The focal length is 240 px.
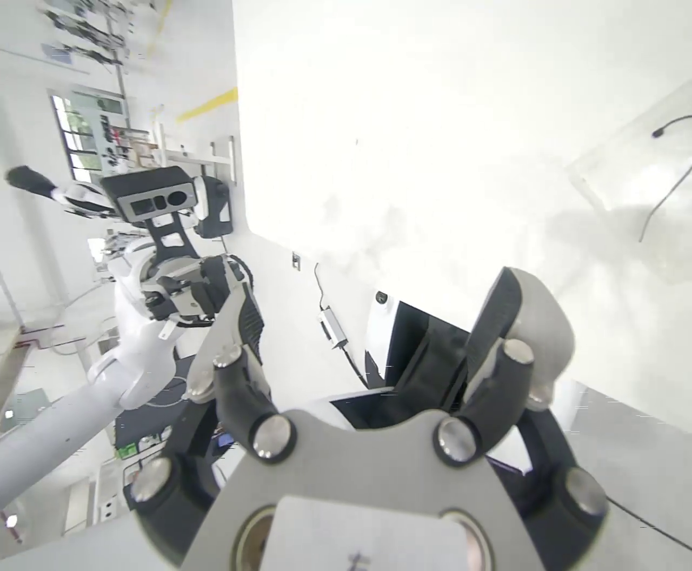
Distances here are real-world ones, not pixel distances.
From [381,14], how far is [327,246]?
32.0 cm

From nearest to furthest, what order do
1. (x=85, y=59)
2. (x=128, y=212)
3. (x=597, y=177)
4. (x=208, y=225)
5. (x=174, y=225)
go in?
(x=597, y=177), (x=128, y=212), (x=174, y=225), (x=208, y=225), (x=85, y=59)

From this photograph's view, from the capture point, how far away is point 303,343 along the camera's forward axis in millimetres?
2024

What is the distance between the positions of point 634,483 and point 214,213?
344.3 cm

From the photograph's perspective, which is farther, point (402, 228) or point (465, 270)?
point (402, 228)

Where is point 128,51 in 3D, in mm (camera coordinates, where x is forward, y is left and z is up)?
(4448, 4429, 4017)

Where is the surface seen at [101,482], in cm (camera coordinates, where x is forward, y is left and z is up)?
(351.8, 392.2, -317.4)

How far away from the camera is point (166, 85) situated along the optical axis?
3.549 metres

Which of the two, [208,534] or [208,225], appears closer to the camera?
[208,534]

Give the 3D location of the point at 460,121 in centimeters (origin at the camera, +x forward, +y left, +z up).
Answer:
(24.3, -9.5, 14.8)

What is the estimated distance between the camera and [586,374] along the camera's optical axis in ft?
0.663

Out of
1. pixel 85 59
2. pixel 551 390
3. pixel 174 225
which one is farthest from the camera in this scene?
pixel 85 59

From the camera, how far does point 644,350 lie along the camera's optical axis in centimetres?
17.6

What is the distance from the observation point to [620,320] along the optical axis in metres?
0.183

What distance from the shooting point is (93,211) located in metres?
2.095

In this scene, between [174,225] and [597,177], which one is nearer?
[597,177]

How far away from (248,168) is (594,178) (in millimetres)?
709

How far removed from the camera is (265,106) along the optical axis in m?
0.530

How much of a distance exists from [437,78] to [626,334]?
0.287 m

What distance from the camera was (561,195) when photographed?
19.6 cm

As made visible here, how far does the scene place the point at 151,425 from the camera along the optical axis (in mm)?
3256

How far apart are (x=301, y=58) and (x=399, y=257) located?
39.1cm

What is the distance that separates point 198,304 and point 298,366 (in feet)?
7.038
